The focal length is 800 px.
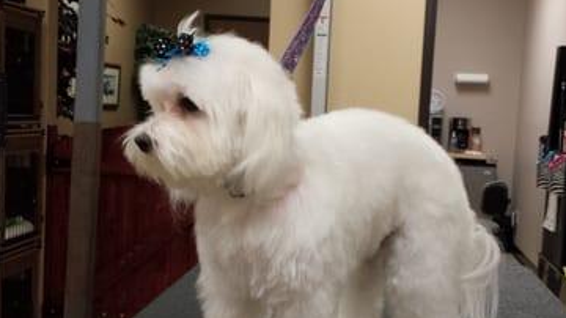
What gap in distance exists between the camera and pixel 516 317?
1.88m

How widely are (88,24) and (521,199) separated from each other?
658 centimetres

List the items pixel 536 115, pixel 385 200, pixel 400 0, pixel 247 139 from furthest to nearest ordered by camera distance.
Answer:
pixel 536 115, pixel 400 0, pixel 385 200, pixel 247 139

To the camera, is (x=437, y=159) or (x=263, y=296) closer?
(x=263, y=296)

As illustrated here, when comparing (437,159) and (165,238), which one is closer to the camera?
(437,159)

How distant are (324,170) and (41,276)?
3.13 m

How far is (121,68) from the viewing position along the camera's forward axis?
6576 millimetres

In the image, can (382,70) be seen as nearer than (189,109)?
No

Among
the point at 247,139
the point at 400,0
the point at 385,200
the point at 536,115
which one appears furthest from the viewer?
the point at 536,115

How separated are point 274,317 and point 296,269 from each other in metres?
0.11

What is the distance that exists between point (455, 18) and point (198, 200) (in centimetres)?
710

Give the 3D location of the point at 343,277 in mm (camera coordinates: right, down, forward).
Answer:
(96, 188, 1250)

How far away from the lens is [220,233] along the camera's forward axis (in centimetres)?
119

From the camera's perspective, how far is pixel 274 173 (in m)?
1.12

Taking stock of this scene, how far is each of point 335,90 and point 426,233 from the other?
88.3 inches

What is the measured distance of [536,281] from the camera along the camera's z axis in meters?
2.29

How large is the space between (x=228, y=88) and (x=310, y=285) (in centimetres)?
31

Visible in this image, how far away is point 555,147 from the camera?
306 centimetres

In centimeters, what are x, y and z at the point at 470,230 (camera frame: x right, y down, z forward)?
(37, 14, 153)

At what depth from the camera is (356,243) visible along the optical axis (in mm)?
1270

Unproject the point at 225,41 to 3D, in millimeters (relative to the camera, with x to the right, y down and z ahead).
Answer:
(-82, -168, 1163)

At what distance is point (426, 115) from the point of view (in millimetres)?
3603

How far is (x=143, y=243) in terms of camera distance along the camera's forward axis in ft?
13.7
